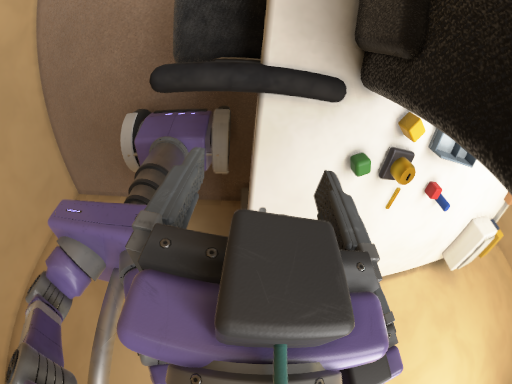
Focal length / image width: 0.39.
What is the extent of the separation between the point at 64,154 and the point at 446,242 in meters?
3.036

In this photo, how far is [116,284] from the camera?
1.221 feet

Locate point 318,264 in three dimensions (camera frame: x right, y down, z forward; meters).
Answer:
(0.016, 0.018, 0.045)

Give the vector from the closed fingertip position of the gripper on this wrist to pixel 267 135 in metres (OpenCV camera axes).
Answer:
(0.018, -0.104, 0.248)

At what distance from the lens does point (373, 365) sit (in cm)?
7.6

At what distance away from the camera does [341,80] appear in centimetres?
32.3

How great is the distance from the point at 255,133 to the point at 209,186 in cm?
106.6

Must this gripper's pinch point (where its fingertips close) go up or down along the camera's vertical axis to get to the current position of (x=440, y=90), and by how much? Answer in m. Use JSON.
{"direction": "up", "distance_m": 0.108}

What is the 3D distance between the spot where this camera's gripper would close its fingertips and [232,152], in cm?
112.9

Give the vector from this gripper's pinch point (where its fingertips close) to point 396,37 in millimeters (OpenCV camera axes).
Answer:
(191, -201, 9)

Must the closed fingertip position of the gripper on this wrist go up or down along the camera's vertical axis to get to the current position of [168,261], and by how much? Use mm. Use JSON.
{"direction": "down", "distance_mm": 39}

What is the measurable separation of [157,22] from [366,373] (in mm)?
1317

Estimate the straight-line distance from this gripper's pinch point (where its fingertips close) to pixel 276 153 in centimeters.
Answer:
28.9

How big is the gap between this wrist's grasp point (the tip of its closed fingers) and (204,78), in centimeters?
25.4

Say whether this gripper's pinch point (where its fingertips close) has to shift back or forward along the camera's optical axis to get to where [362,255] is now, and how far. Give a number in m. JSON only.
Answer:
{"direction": "back", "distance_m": 0.081}

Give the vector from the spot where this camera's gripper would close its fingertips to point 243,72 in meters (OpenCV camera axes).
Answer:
(-0.028, -0.194, 0.146)

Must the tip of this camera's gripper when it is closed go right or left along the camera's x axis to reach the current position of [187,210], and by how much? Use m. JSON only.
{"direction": "left", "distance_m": 0.050}

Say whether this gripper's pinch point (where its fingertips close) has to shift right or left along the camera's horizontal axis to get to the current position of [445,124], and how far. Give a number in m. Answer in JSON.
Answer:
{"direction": "right", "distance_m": 0.225}

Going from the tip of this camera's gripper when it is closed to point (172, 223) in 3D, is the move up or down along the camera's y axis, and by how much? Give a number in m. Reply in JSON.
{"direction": "down", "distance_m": 0.031}

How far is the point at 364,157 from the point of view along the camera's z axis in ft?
1.361
